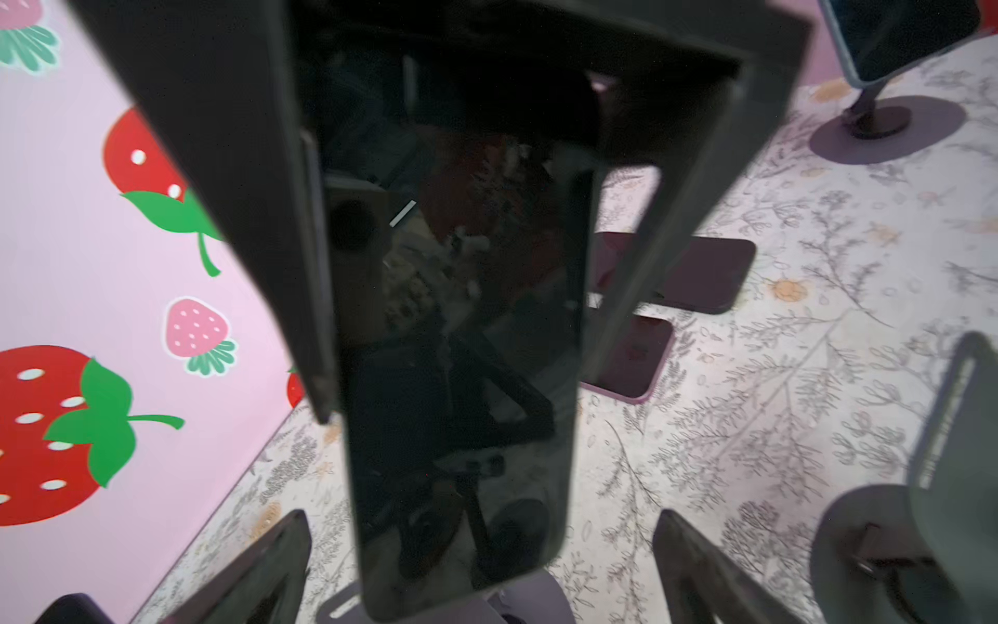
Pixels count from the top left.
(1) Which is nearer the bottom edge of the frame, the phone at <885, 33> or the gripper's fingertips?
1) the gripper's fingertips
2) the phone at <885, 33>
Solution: 1
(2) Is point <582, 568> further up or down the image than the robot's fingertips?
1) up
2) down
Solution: 2
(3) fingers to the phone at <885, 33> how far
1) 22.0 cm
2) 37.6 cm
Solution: 2
